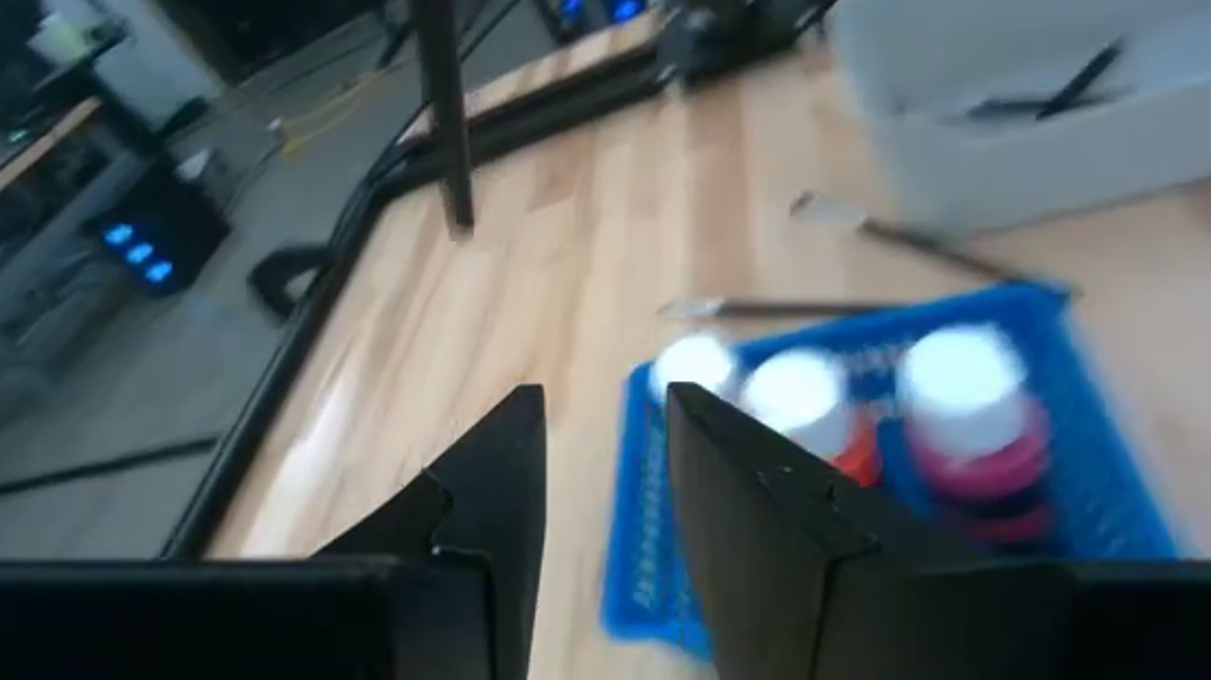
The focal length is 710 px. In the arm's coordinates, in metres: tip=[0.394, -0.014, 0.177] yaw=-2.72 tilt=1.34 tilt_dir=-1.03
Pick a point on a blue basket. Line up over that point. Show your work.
Blue basket: at (1106, 514)
Where the gripper would land: below the picture
Gap right in the picture ≈ 0.087 m
Gap up in the picture ≈ 0.044 m
Picture right, in the arm's axes = (cos(yaw), sin(yaw)) = (cos(-2.72), sin(-2.72)) = (-0.912, -0.409)
Picture up, in the arm's axes = (-sin(yaw), cos(yaw)) = (0.409, -0.912)
Move = gap right · picture right + gap up · picture up = 0.087 · (-0.912, -0.409) + 0.044 · (0.409, -0.912) = (-0.061, -0.076) m
New position = tip + move = (0.394, -0.014) + (-0.061, -0.076) = (0.333, -0.090) m
Length of the move = √((-0.061)² + (-0.076)²) = 0.097 m
Already lined up (within 0.02 m)? 0.097 ≥ 0.02, so no
